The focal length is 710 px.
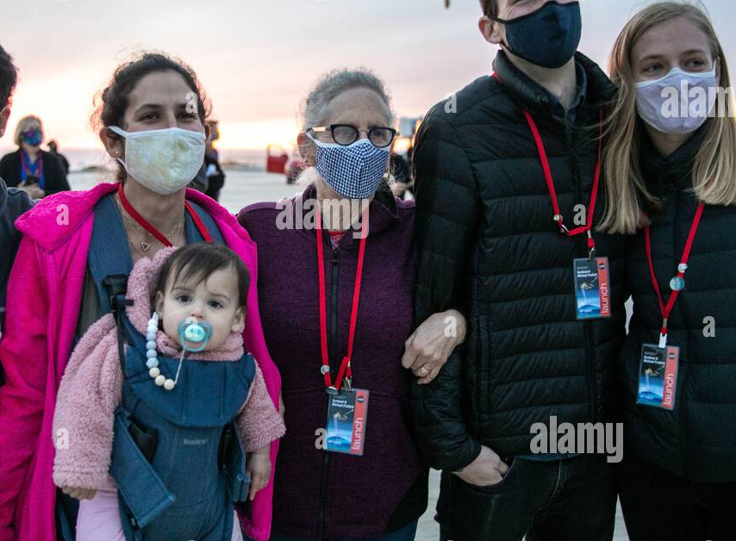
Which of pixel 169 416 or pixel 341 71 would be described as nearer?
pixel 169 416

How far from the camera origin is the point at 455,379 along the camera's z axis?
2.39 metres

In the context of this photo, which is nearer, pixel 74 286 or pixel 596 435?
pixel 74 286

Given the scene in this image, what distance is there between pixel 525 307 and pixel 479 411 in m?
0.38

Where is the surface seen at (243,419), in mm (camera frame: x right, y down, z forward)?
(-387, 462, 2189)

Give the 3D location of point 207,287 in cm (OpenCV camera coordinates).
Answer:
(-47, 5, 206)

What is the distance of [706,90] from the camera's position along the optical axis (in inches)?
96.0

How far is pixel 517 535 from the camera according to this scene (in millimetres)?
2467

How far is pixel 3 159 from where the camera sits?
7.22m

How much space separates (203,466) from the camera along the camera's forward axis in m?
2.04

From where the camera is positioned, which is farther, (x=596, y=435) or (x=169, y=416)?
(x=596, y=435)

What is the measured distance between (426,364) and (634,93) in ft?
3.89

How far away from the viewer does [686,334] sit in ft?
7.73

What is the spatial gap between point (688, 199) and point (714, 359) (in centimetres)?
53

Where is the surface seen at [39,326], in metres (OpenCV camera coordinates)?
(-0.94, 0.16, 1.99)

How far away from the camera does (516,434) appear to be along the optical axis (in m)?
2.41

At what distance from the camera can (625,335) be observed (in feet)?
8.63

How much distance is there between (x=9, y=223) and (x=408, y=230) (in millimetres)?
1313

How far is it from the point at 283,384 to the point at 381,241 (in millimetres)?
594

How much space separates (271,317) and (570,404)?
1050 mm

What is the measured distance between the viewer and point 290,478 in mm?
2366
